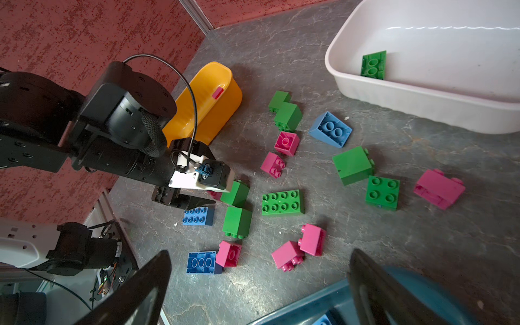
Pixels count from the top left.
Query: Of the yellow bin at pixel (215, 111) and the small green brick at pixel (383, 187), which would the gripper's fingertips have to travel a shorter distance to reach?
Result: The small green brick.
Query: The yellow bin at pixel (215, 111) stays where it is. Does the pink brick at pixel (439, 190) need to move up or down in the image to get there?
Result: Up.
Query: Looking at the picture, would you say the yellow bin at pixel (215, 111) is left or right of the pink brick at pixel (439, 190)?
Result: Left.
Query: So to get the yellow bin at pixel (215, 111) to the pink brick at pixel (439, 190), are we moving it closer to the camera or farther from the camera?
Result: Closer.
